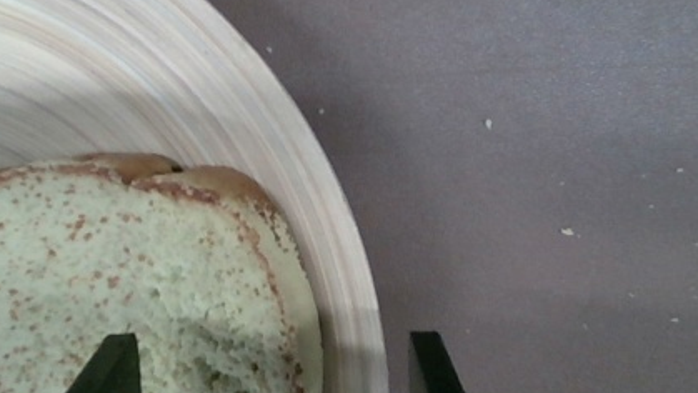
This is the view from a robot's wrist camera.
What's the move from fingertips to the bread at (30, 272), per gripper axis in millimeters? That's 69 mm left, 16 mm up and 18 mm forward.
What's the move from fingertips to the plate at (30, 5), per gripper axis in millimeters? That's 71 mm left, 91 mm up and 32 mm forward.
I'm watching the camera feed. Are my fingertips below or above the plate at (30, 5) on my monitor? In the picture, the fingertips are below the plate at (30, 5).
